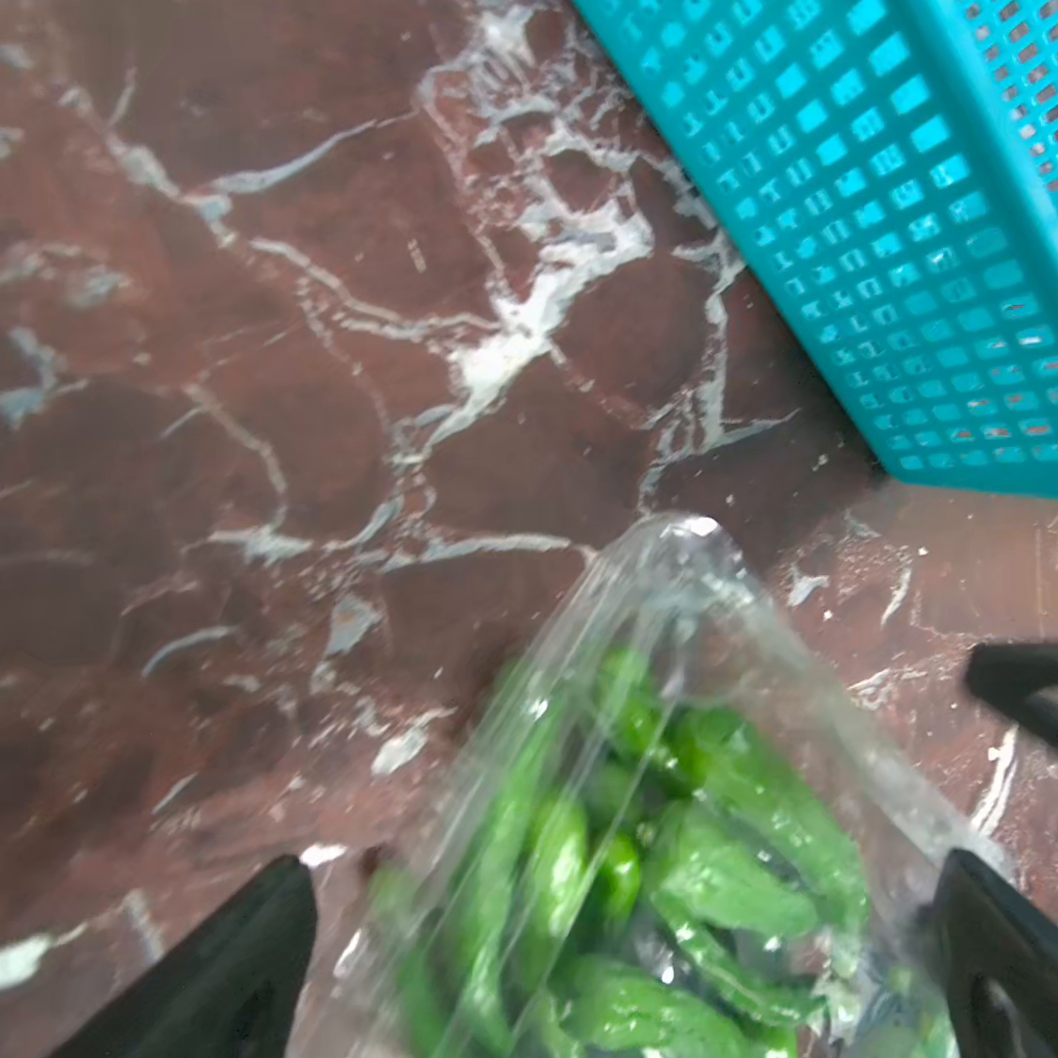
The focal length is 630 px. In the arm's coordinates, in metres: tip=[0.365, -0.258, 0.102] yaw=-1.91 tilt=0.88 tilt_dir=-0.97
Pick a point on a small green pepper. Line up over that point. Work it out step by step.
Small green pepper: pixel (557, 865)
Spot straight below the gripper: (435, 791)
Gap right in the image ≈ 0.018 m
Gap up in the image ≈ -0.013 m
Image right, in the arm's axes = (cos(yaw), sin(yaw)) = (cos(-1.91), sin(-1.91)) = (-0.333, -0.943)
Image up, in the arm's axes = (-sin(yaw), cos(yaw)) = (0.943, -0.333)
Move = gap right × image right + gap up × image up = 0.018 × (-0.333, -0.943) + (-0.013) × (0.943, -0.333) = (-0.018, -0.013) m
New position = tip + move = (0.365, -0.258) + (-0.018, -0.013) = (0.347, -0.271) m
Length of the move = √((-0.018)² + (-0.013)²) = 0.022 m
Lined up already (within 0.02 m)? 0.022 ≥ 0.02, so no
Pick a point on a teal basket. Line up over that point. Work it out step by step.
Teal basket: pixel (958, 139)
Spot straight below the gripper: (435, 791)
Gap right in the image ≈ 0.090 m
Gap up in the image ≈ 0.148 m
Image right, in the arm's axes = (cos(yaw), sin(yaw)) = (cos(-1.91), sin(-1.91)) = (-0.333, -0.943)
Image up, in the arm's axes = (-sin(yaw), cos(yaw)) = (0.943, -0.333)
Move = gap right × image right + gap up × image up = 0.090 × (-0.333, -0.943) + 0.148 × (0.943, -0.333) = (0.110, -0.134) m
New position = tip + move = (0.365, -0.258) + (0.110, -0.134) = (0.475, -0.392) m
Length of the move = √(0.110² + (-0.134)²) = 0.173 m
Lined up already (within 0.02 m)? 0.173 ≥ 0.02, so no
